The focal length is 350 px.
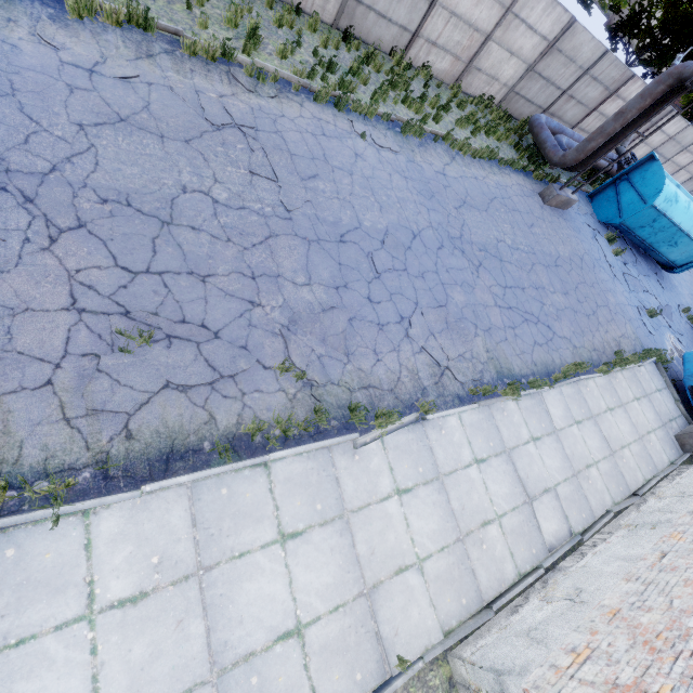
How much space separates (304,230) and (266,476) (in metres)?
4.71

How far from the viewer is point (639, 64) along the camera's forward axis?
2086 centimetres

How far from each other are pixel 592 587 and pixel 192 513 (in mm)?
6227

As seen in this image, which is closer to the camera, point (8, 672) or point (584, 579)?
point (8, 672)

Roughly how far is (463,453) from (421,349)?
218cm

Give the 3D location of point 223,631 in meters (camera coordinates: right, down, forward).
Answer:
(-1.37, 3.17, 3.86)

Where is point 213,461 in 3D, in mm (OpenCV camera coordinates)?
(-1721, 1496, 4496)

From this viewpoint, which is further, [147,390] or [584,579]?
[584,579]

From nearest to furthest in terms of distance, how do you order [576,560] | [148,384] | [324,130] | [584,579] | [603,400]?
1. [148,384]
2. [584,579]
3. [576,560]
4. [324,130]
5. [603,400]

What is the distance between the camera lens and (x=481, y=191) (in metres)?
11.8

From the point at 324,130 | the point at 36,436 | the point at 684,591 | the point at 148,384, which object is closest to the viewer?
the point at 36,436

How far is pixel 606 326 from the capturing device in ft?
40.1

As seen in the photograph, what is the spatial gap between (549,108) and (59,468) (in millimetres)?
22465

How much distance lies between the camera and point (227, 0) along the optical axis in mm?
9008

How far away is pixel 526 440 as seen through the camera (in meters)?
7.66

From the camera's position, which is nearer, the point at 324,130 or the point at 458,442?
the point at 458,442

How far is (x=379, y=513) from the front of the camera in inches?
209

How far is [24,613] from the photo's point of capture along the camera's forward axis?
3.22 meters

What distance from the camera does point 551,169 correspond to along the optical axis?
16.5 metres

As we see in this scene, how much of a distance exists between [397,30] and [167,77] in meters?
9.20

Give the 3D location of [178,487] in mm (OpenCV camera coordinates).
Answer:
(-2037, 1709, 4191)

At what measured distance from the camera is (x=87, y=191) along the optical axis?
5.14 meters

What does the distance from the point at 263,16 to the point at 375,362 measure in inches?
404
